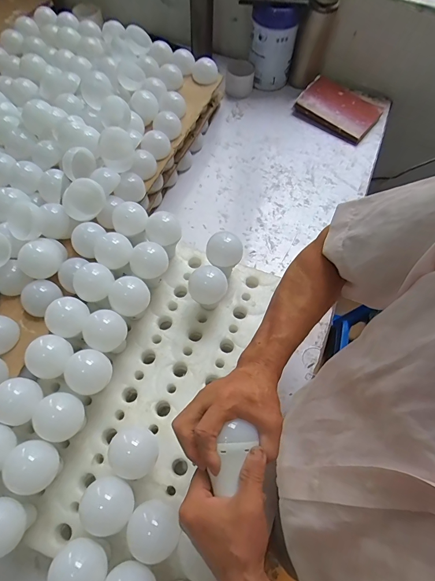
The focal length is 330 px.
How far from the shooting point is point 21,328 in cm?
56.4

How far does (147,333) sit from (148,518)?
0.945 feet

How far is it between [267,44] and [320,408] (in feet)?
3.083

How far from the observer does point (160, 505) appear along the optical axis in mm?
416

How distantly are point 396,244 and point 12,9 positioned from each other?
134.3 centimetres

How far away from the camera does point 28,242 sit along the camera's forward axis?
579 mm

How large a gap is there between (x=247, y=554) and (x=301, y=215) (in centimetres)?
70.8

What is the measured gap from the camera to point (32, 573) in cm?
48.3

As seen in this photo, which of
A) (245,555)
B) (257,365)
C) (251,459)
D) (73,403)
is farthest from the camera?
(73,403)

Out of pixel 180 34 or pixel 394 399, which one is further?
pixel 180 34

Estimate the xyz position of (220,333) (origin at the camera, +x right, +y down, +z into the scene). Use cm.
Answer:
(0.6, 8.0, 60.2)

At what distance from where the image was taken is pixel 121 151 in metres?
0.676

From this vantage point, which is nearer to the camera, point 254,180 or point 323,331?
point 323,331

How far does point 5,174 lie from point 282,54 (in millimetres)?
765

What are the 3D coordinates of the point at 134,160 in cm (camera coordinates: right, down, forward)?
(-17.1, -26.4, 69.3)

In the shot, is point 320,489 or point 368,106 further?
point 368,106

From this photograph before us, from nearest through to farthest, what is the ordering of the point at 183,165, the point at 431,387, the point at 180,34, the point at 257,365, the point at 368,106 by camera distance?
the point at 431,387 < the point at 257,365 < the point at 183,165 < the point at 368,106 < the point at 180,34

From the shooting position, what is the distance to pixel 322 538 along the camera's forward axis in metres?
0.331

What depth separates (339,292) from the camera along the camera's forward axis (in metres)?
0.415

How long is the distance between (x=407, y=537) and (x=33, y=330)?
576 mm

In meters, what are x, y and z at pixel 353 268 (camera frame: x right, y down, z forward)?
(0.146, -0.023, 0.364)

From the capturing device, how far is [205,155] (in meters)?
0.893

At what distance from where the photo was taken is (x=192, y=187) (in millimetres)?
848
